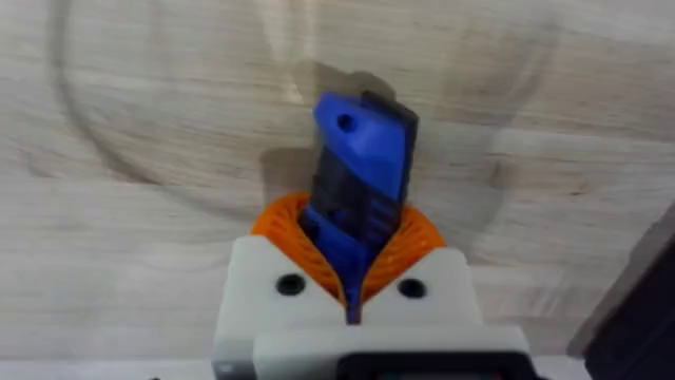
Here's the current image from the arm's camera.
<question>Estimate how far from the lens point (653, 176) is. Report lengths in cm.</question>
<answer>21.8 centimeters.</answer>
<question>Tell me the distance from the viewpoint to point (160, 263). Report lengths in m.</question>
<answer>0.211 meters.</answer>
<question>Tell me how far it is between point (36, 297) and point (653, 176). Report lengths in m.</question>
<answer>0.352 meters.</answer>
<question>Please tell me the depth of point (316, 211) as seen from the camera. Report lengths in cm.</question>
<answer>17.4 centimeters.</answer>
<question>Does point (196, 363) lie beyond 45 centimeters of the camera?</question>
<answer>Nope.</answer>
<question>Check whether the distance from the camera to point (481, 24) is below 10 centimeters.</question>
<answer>Nope.</answer>
